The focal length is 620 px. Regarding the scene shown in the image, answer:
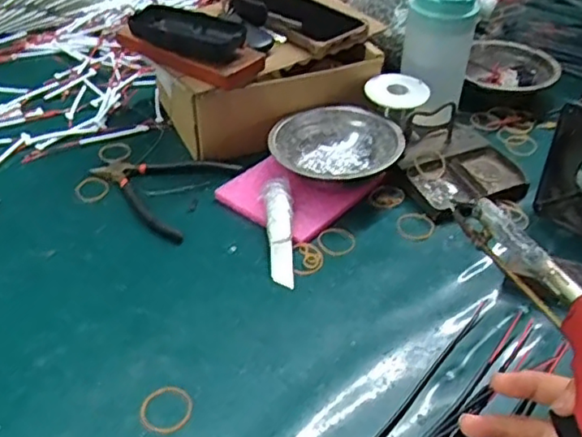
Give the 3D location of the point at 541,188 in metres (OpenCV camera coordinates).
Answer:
(0.227, -0.027, 0.565)

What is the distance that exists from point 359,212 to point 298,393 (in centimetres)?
20.8

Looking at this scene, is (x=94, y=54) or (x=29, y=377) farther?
(x=94, y=54)

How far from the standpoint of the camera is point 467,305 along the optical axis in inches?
19.71

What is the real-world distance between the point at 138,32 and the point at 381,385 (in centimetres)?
39.6

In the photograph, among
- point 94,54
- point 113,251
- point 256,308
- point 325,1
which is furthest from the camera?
point 94,54

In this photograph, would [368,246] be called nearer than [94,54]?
Yes

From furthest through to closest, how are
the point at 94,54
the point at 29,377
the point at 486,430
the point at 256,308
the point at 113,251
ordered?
the point at 94,54 > the point at 113,251 > the point at 256,308 > the point at 29,377 > the point at 486,430

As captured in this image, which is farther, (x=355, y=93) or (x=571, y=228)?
(x=355, y=93)

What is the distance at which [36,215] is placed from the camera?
58.9cm

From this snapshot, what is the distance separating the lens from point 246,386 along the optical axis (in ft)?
1.454

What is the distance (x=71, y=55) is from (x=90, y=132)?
0.192 metres

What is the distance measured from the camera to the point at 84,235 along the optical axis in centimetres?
56.9

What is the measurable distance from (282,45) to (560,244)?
0.344 meters

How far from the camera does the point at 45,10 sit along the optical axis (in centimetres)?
91.0

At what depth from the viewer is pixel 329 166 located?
625mm

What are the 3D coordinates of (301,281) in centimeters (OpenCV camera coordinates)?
(0.9, 5.3, 52.3)

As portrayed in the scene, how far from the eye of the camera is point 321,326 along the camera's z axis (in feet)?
1.580

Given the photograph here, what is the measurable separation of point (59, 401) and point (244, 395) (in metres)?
0.125

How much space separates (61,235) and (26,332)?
12.3 cm

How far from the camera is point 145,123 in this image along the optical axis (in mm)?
712

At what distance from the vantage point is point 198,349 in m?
0.466

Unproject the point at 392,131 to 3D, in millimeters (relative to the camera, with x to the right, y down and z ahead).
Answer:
(101, -86, 621)
